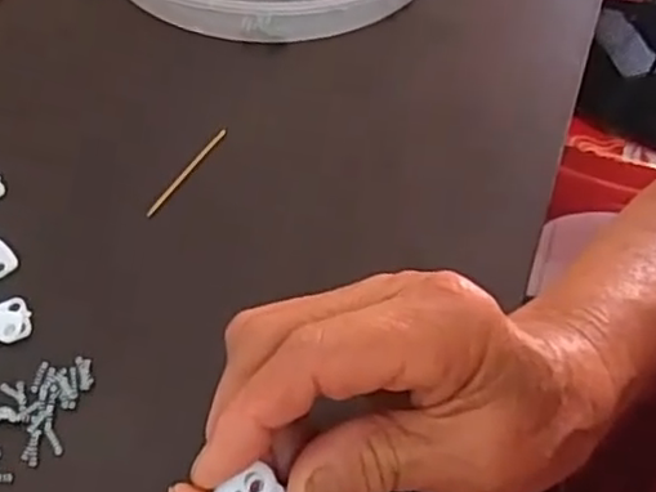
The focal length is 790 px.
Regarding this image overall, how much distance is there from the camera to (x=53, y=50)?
0.39 meters

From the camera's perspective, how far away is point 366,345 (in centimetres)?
21.4

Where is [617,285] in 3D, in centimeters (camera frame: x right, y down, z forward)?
(10.1, 1.3, 28.8)

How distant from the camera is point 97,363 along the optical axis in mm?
311

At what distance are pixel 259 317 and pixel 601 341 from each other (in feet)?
0.38

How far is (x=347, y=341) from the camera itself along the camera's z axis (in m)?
0.21

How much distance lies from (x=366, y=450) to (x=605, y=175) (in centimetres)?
65.2

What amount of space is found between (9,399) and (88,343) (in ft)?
0.12

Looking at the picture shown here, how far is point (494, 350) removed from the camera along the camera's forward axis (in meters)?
0.22

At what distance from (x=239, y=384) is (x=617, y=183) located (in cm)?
67.1

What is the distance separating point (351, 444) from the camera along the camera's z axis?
22.9 cm

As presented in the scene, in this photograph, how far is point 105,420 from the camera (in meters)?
0.30

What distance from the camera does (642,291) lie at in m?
0.28

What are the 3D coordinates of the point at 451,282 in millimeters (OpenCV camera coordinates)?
(34, 9, 224)

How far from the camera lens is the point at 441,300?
220mm

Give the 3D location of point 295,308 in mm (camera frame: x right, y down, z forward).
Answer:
(-10, 18, 235)
